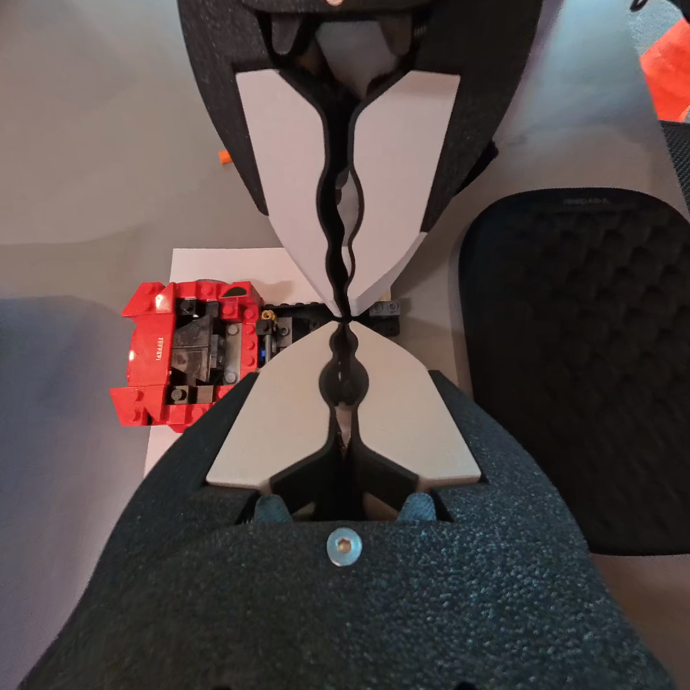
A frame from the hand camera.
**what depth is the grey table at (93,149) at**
About 0.196 meters.

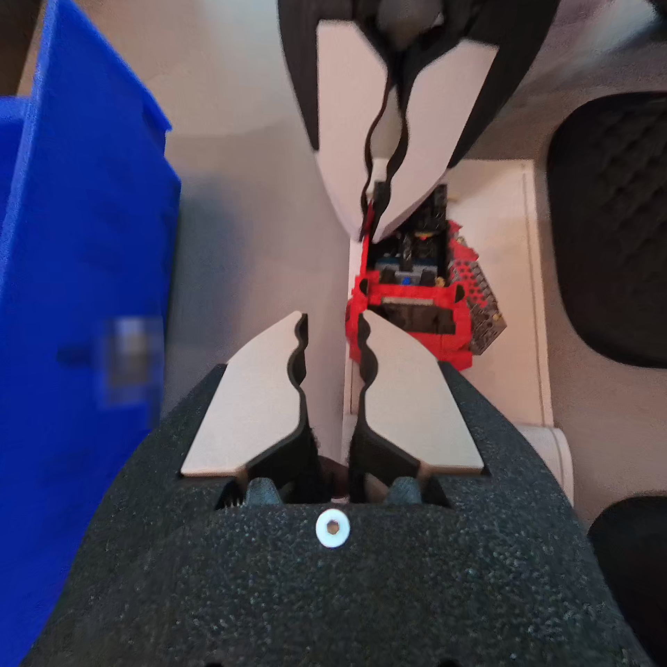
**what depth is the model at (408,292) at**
About 0.171 meters.

